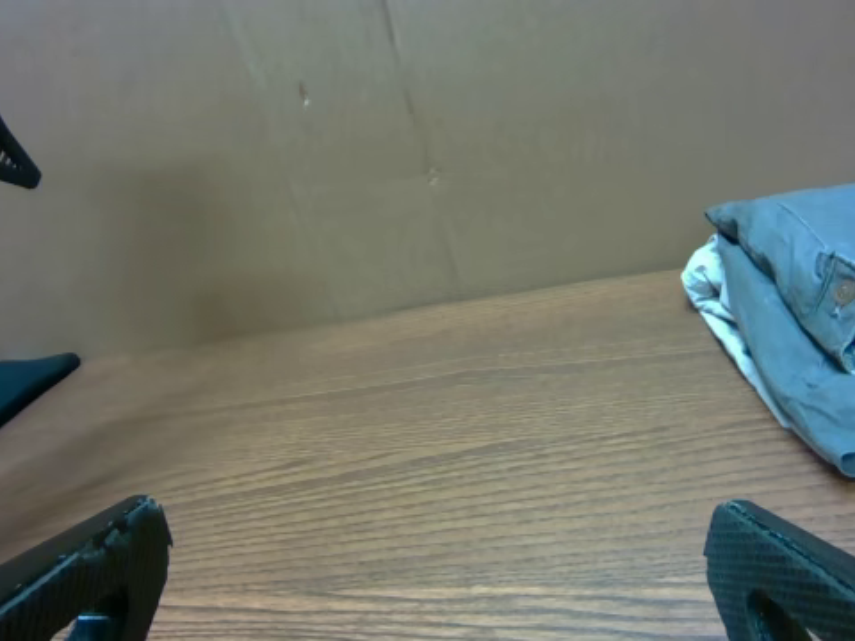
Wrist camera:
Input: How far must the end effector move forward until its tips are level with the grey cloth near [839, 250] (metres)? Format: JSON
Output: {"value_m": 0.26}
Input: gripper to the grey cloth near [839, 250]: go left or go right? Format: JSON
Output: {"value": "right"}
